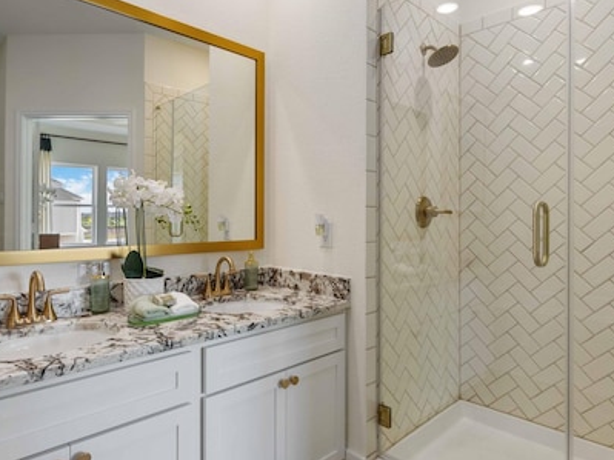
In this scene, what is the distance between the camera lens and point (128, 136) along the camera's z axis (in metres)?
1.71

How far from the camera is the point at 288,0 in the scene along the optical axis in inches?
85.2

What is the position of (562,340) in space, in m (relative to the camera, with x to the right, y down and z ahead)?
(1.28, 0.56, 2.08)

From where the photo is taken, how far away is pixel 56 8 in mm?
1524

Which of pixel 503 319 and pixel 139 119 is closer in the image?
pixel 139 119

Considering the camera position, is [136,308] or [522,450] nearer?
[136,308]

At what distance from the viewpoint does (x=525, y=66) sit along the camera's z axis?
205 centimetres

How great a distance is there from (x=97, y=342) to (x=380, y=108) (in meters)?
1.53

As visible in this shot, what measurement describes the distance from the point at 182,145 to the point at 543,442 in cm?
237

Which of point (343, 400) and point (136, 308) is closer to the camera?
point (136, 308)

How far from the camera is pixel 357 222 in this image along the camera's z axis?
1861mm

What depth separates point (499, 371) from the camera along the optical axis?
2312mm

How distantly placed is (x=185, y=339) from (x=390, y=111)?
4.60 ft

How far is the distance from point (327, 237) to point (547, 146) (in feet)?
3.92

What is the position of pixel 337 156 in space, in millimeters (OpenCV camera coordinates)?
(144, -358, 1939)

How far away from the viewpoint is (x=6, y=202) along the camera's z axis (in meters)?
1.41

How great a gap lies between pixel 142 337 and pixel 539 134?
2.08m

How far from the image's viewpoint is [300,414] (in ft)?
5.52

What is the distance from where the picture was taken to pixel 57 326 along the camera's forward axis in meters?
1.40

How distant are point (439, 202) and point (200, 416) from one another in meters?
1.59

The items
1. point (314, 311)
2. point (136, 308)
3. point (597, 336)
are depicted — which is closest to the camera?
point (136, 308)

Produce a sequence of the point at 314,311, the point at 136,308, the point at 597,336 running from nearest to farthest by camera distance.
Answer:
the point at 136,308, the point at 314,311, the point at 597,336

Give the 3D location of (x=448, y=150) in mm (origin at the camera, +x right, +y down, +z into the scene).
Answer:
(791, -452, 2284)
